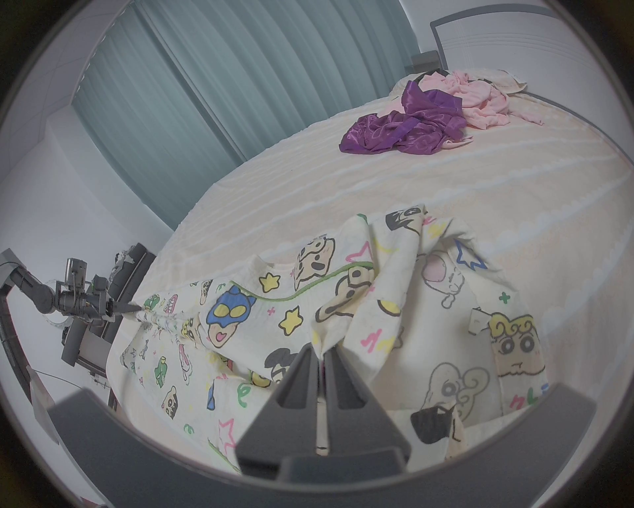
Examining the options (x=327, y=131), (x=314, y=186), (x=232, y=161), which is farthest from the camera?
(x=232, y=161)

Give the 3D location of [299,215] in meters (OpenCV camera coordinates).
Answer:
(-0.024, -0.058, 0.254)

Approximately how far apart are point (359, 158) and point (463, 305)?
0.30m

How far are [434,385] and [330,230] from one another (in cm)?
17.9

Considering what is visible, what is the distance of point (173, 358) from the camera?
0.542 ft

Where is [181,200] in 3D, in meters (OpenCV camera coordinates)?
(-1.586, -0.625, 1.645)

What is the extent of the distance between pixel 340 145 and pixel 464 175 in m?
0.28

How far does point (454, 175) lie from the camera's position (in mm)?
167

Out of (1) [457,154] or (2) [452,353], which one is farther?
(1) [457,154]

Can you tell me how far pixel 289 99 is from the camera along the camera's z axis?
103.1cm

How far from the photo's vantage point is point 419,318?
0.10m

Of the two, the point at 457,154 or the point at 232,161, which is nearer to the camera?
the point at 457,154

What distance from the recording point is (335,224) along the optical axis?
204 millimetres

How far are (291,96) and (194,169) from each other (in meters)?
1.16

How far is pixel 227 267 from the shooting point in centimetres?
25.9

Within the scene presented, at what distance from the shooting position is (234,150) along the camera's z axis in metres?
1.31

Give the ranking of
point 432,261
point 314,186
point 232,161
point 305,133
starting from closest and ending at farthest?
1. point 432,261
2. point 314,186
3. point 305,133
4. point 232,161

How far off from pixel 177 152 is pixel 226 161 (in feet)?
1.83

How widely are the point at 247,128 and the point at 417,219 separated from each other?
162.0 cm

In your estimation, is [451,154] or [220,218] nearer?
[451,154]

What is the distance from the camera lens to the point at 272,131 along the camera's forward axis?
1.21 metres

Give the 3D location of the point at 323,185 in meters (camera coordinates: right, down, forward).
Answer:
(0.013, -0.121, 0.287)

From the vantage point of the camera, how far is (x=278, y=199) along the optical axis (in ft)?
1.11
